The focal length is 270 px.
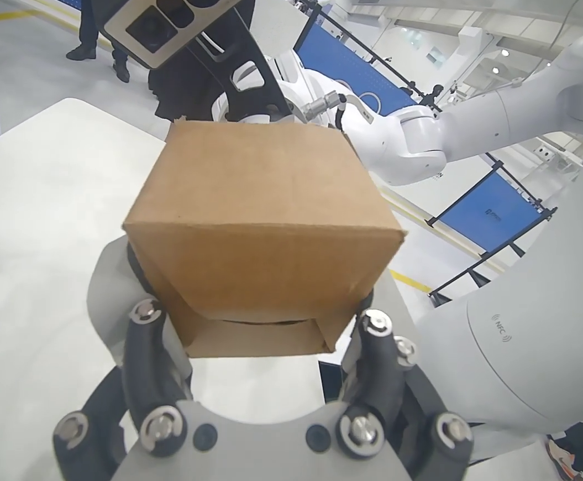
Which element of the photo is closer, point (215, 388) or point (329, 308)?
point (329, 308)

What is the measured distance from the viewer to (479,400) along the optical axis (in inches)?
14.52

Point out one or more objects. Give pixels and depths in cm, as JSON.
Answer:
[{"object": "carton", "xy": [258, 192], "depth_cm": 7.8}]

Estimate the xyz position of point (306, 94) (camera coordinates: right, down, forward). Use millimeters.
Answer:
(12, -121, 224)

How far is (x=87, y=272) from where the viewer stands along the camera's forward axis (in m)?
0.31

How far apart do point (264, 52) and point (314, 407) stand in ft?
9.39

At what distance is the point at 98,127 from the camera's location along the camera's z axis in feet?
1.66

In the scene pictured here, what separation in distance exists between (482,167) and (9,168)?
4217mm

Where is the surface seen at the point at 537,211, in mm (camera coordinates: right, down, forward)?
(3123, -370, 3492)

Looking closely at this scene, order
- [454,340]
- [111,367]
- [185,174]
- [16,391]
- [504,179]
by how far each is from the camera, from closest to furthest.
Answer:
[185,174] → [16,391] → [111,367] → [454,340] → [504,179]

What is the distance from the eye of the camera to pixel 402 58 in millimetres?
4501

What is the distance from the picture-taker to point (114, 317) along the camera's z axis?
73mm

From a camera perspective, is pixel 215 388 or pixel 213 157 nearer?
pixel 213 157

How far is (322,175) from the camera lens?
8.9 centimetres

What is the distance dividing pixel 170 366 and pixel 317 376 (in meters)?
0.41

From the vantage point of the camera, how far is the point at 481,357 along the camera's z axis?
0.37 metres

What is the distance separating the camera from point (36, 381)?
8.28 inches

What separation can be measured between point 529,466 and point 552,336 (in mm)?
2500
